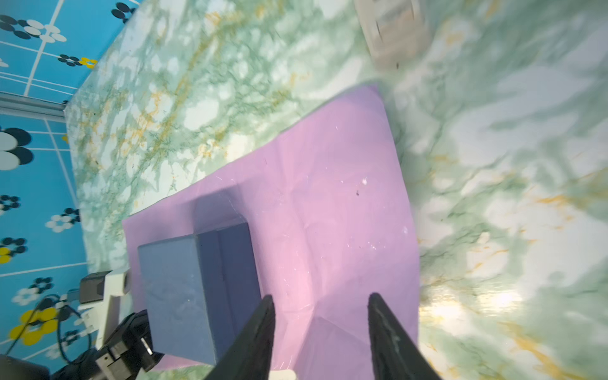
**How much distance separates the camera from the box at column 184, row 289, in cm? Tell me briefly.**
I'd estimate 23.6 centimetres.

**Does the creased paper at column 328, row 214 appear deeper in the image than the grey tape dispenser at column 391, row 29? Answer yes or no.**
Yes.

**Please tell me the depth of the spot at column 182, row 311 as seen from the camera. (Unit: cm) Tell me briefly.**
Its depth is about 24.0 centimetres.

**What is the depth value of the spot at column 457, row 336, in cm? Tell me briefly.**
About 18.4 centimetres.

